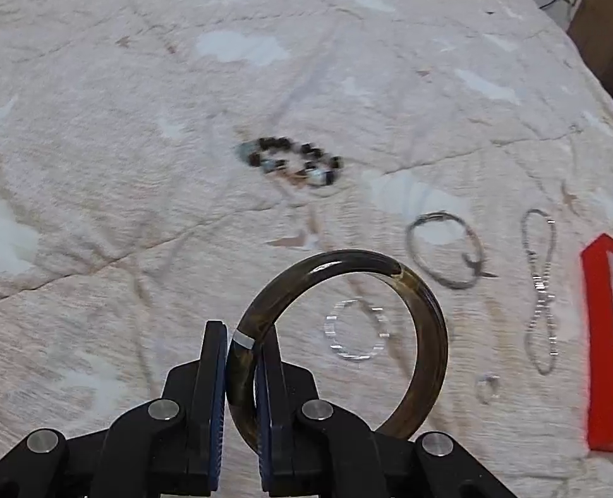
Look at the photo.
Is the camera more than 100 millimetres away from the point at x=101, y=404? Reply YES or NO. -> YES
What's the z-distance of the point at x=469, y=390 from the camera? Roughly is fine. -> 24 centimetres
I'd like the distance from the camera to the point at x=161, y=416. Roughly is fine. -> 7 centimetres
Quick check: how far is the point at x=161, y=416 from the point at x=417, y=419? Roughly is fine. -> 9 centimetres
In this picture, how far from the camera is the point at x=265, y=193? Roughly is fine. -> 27 centimetres
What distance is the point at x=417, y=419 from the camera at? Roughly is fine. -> 13 centimetres
